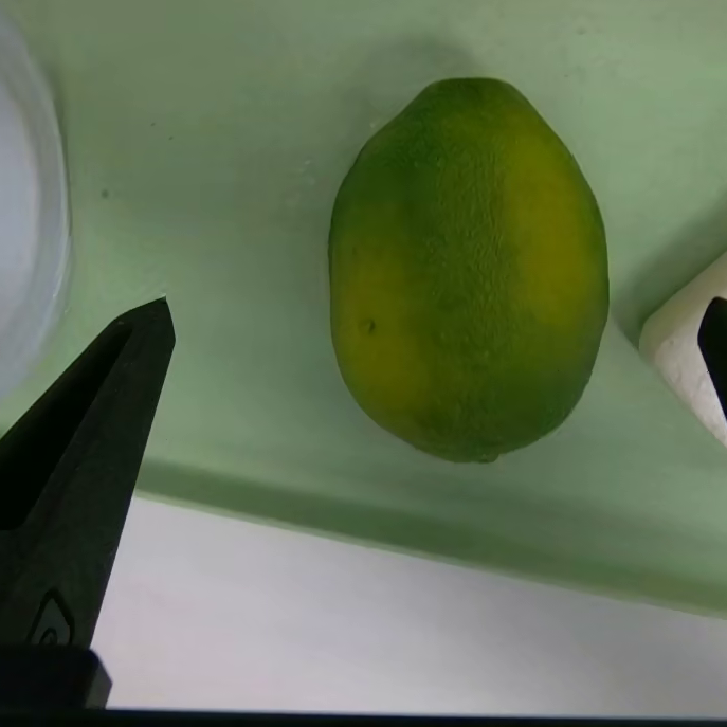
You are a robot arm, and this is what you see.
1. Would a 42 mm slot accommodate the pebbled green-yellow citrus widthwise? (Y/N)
N
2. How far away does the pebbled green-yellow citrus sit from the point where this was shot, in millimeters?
128 mm
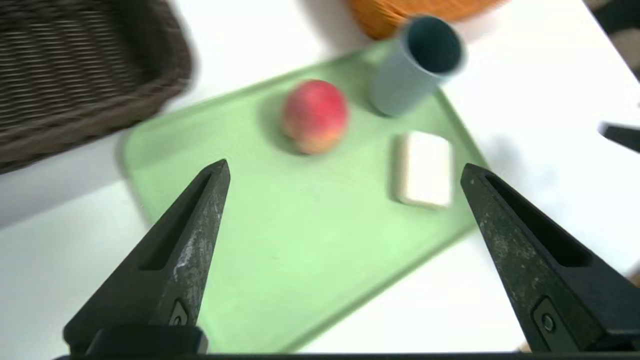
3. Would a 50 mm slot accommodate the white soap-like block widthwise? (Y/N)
N
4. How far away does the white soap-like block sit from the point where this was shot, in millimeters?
374 mm
